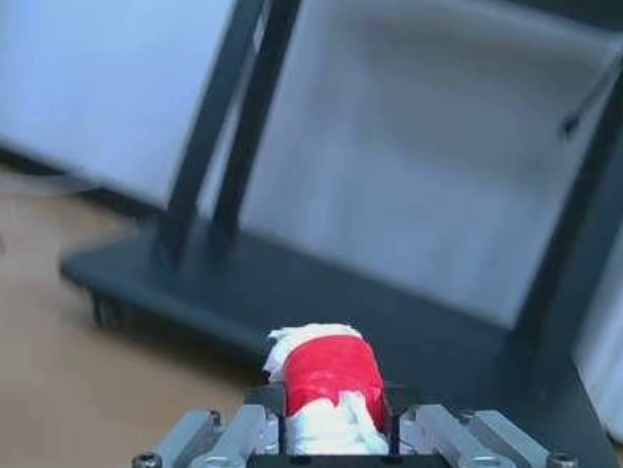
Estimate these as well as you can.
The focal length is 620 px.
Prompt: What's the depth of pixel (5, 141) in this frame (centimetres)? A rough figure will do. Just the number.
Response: 130

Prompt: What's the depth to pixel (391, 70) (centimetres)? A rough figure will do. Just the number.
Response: 107

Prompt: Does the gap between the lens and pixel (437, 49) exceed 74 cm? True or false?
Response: True

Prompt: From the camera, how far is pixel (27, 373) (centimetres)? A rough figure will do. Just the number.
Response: 65

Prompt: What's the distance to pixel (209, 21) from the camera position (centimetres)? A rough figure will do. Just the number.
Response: 114

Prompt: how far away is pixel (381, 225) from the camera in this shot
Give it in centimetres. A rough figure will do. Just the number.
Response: 111

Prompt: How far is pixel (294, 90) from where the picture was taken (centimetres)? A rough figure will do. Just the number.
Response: 112

